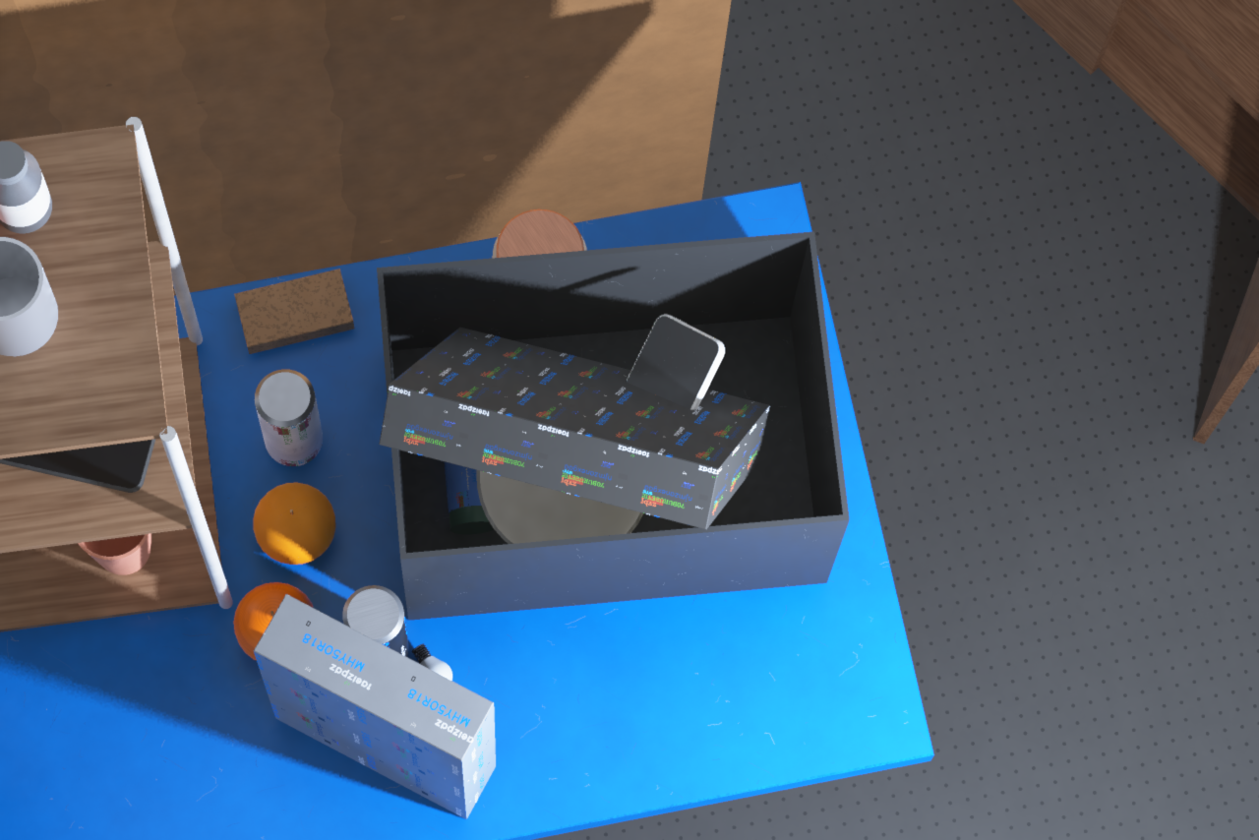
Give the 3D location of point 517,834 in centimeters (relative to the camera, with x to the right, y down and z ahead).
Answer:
(-9.9, 36.7, 300.3)

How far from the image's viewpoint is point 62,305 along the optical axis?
2572 millimetres

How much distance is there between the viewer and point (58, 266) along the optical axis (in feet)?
8.47

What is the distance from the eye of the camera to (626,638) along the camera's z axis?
305.7 cm

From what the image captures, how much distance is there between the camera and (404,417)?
2812 millimetres

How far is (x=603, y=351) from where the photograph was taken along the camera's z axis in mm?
3132

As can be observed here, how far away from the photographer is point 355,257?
13.129 ft

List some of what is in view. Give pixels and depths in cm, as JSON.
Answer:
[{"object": "can", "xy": [288, 417], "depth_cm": 296.7}]

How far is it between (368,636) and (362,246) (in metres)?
1.13

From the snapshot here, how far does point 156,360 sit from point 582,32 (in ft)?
3.44

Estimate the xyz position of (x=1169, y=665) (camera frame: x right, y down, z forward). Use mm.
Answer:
(625, 284, 3925)

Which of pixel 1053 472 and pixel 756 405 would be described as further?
pixel 1053 472

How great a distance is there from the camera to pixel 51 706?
9.917ft

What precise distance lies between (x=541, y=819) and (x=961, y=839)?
0.97 metres

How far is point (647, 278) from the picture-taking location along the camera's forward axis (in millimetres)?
3003

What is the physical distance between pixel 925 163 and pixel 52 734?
150.6 centimetres

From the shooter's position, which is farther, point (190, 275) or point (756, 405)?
point (190, 275)

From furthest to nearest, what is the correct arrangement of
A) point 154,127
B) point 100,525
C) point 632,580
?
point 154,127 → point 632,580 → point 100,525
